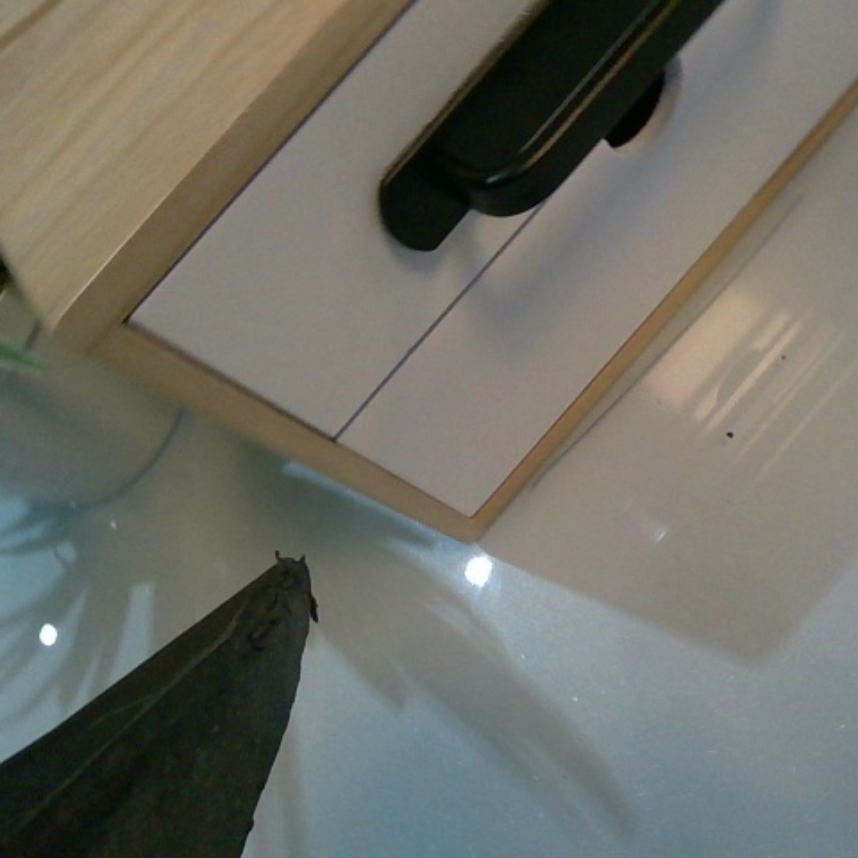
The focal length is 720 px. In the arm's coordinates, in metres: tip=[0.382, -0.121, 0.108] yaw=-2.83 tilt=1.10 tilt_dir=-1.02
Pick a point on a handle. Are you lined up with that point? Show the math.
Handle: at (533, 108)
Where the gripper would land, going straight down: (772, 751)
Error right in the picture ≈ -0.019 m
Error up in the picture ≈ 0.145 m
Picture right, in the arm's axes = (cos(yaw), sin(yaw)) = (cos(-2.83), sin(-2.83)) = (-0.952, -0.307)
Picture up, in the arm's axes = (-sin(yaw), cos(yaw)) = (0.307, -0.952)
Move = error right × picture right + error up × picture up = -0.019 × (-0.952, -0.307) + 0.145 × (0.307, -0.952) = (0.063, -0.132) m
Target = tip + move = (0.382, -0.121) + (0.063, -0.132) = (0.445, -0.253) m
Distance to move = √(0.063² + (-0.132)²) = 0.146 m
Lined up (within 0.02 m)? 0.146 ≥ 0.02, so no
